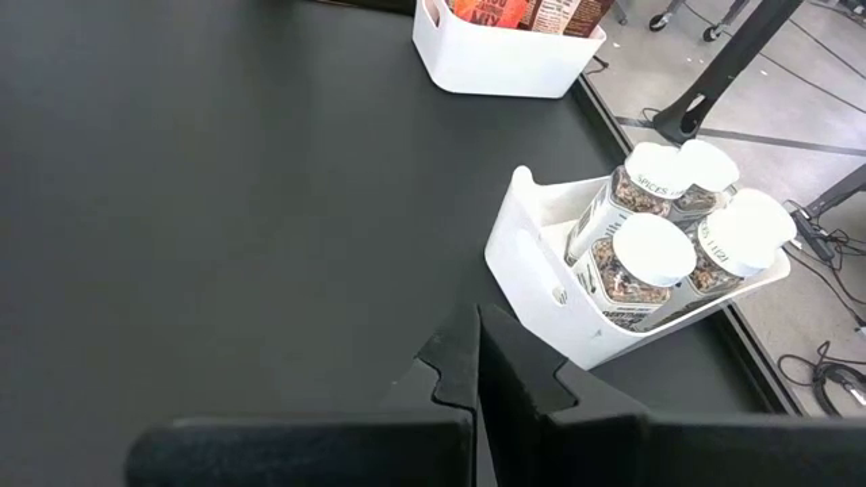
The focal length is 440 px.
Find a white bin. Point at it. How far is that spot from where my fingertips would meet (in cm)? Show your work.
Where the fingertips would meet: pixel (476, 320), depth ≈ 10.9 cm
White bin: pixel (482, 60), depth ≈ 46.0 cm
Forward = object depth − fingertip depth = 46.0 − 10.9 = 35.1 cm
Right of the fingertips ≈ 4.0 cm
Down from the fingertips ≈ -21.3 cm
Straight-line distance = √(forward² + right² + down²) = √(35.1² + 4.0² + (-21.3)²) = 41.3 cm
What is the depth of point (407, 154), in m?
0.408
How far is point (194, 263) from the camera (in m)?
0.286
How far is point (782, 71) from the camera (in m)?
3.177
